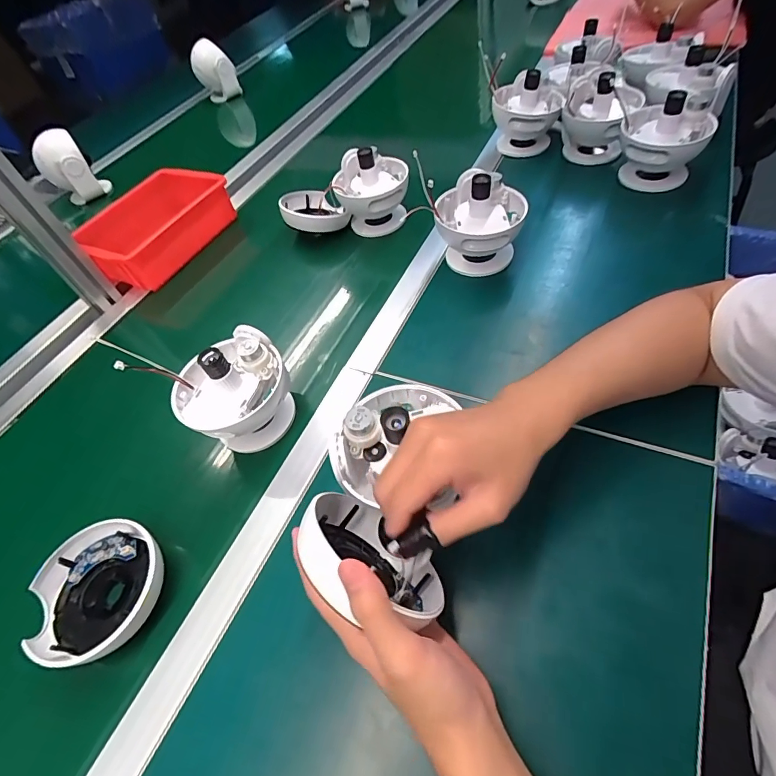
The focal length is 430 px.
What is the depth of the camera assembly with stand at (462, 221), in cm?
57.8
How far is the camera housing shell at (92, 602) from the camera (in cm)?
39.0
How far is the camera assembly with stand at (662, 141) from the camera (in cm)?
64.2
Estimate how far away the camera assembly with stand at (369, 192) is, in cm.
68.5
